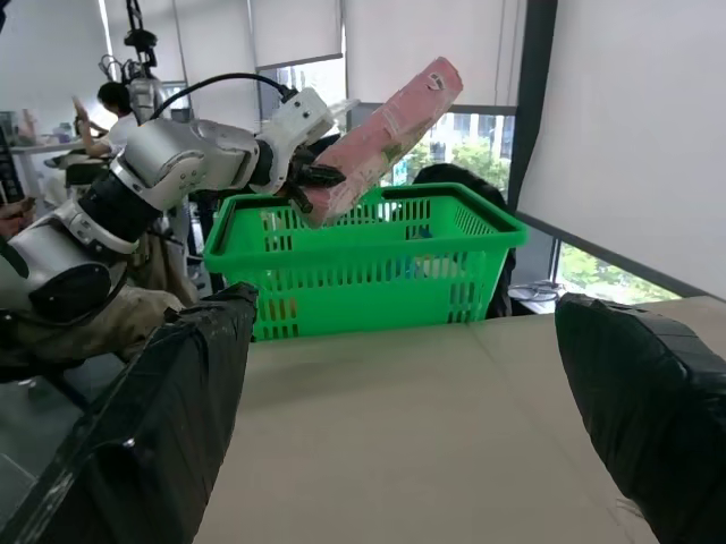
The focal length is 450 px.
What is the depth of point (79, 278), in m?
0.35
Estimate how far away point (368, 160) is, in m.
0.54
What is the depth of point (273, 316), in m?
0.55
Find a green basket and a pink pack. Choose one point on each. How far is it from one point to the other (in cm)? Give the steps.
Green basket: at (374, 273), depth ≈ 53.6 cm
Pink pack: at (380, 135), depth ≈ 54.9 cm
Gap across the image ≈ 17.0 cm
Depth gap = 54.9 − 53.6 = 1.3 cm
Distance = √(gap across the image² + depth gap²) = √(17.0² + 1.3²) = 17.0 cm
